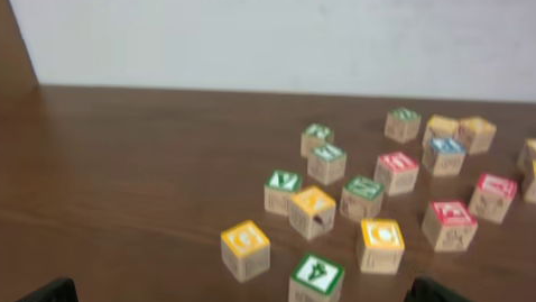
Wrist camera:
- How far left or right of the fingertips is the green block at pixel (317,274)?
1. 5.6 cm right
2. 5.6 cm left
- 1
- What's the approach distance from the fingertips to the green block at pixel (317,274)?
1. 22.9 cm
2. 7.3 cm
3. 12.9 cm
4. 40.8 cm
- 3
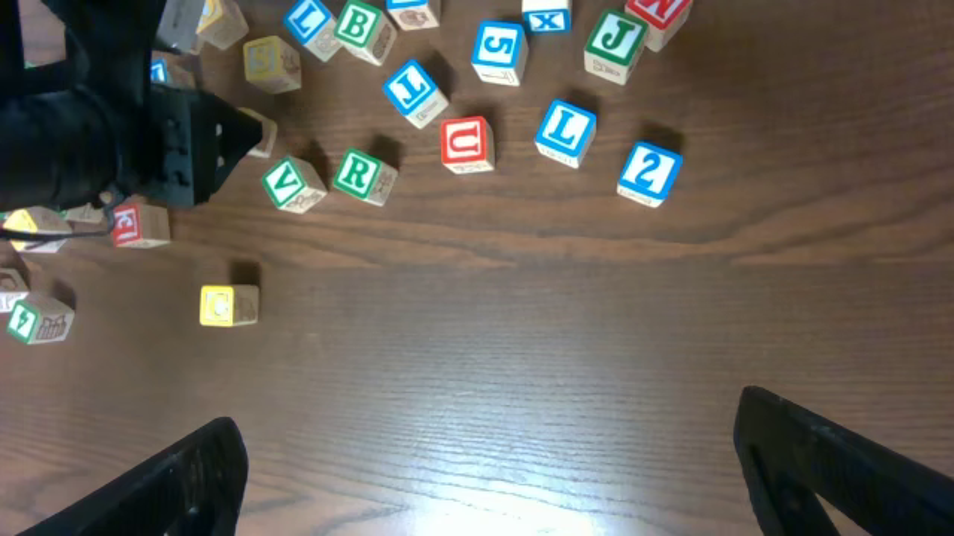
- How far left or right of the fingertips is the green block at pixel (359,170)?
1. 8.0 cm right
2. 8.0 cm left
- 2
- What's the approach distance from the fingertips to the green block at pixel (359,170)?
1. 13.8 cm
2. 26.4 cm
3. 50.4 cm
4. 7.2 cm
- 2
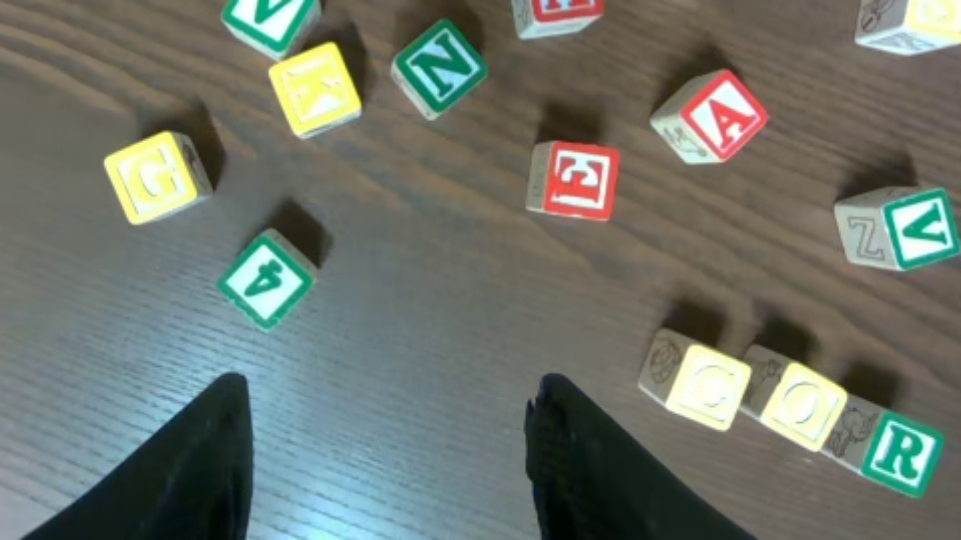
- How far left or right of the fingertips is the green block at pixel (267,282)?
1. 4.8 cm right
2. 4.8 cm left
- 2
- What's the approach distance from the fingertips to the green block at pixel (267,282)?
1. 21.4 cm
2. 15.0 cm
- 2
